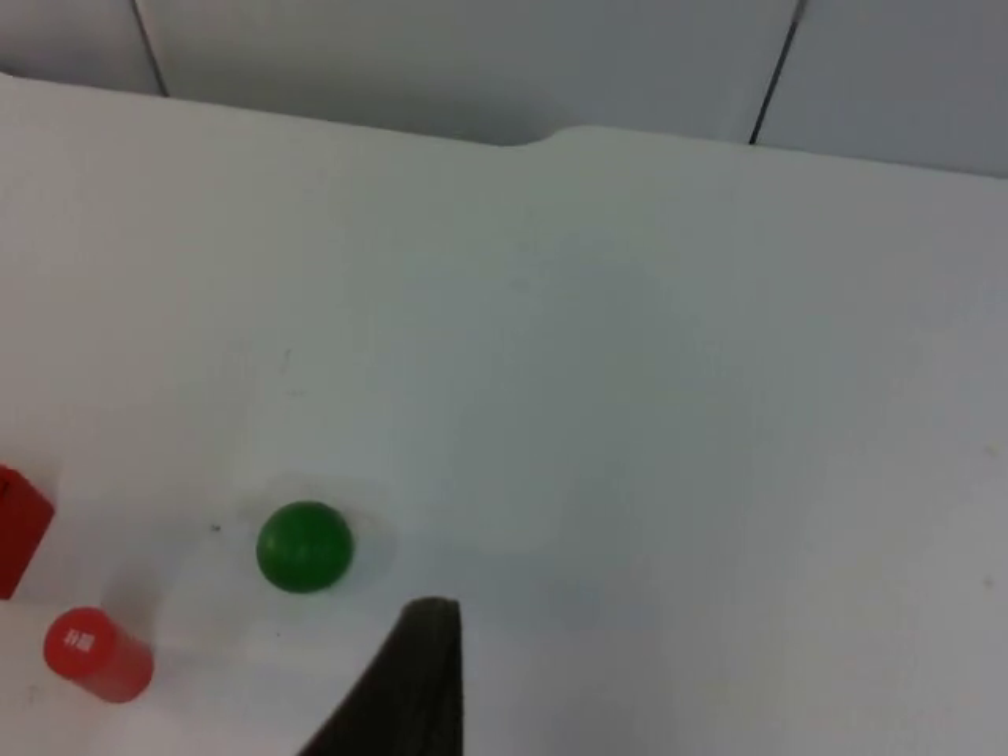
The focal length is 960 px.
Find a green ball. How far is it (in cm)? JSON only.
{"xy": [306, 542], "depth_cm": 44.4}
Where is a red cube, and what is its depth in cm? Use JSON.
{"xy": [25, 512], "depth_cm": 45.5}
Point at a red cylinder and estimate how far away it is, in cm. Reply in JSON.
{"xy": [88, 649], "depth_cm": 39.4}
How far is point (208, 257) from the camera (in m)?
0.56
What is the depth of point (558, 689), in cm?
45.1
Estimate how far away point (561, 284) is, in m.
0.56
